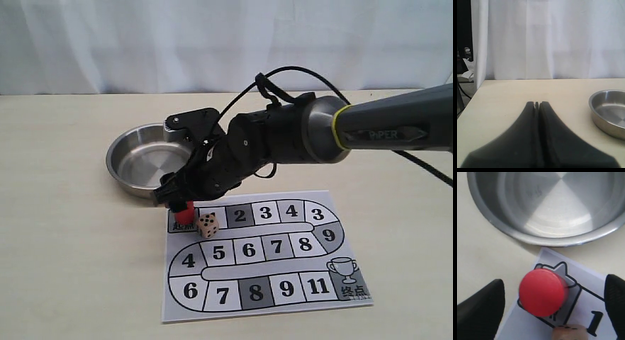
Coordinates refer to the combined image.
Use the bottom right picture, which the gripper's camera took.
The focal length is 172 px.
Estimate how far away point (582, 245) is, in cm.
18.0
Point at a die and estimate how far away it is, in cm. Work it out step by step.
Location: (570, 333)
Edges: (552, 332), (587, 332)
Span in the image = 587 - 552 = 35 px
Actual span ≈ 2.9 cm
Distance from the camera = focal length · actual span / span in the image = 172 · 2.9 / 35 = 14.3 cm
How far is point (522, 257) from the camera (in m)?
0.189
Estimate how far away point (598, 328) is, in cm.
16.1
